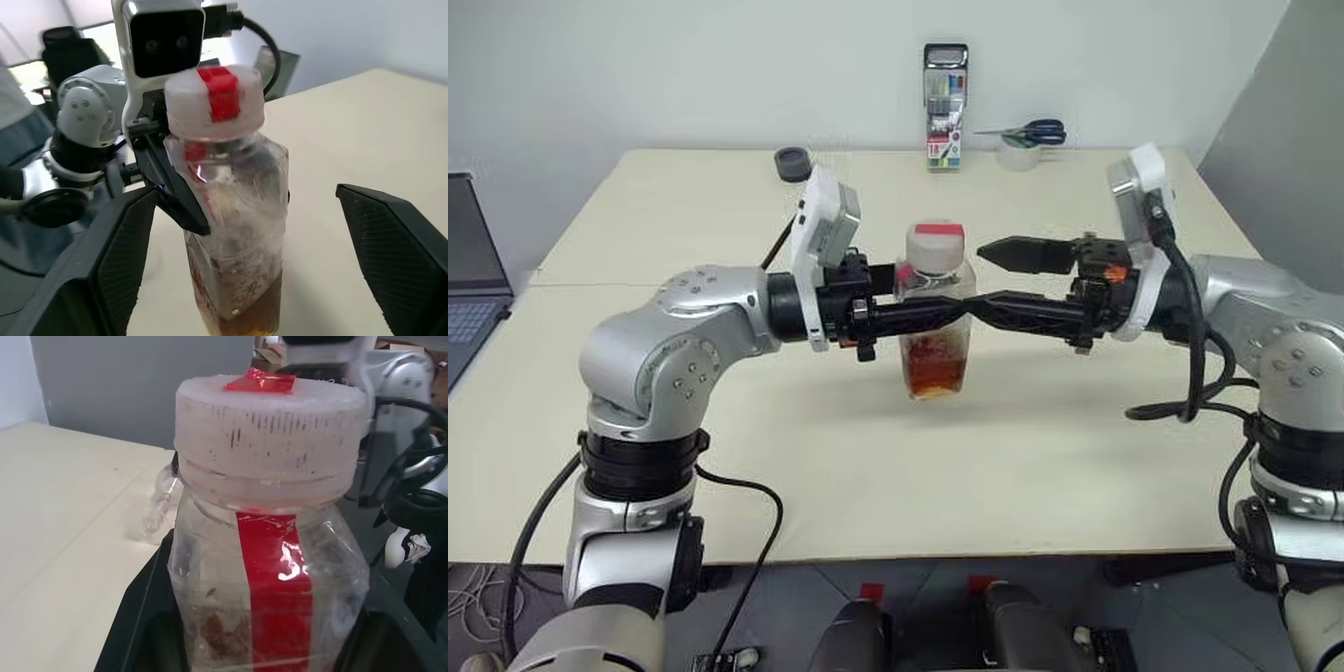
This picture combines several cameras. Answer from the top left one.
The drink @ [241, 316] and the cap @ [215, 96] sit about 13 cm from each other.
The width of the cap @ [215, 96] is 4 cm.
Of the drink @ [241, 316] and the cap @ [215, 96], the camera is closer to the cap.
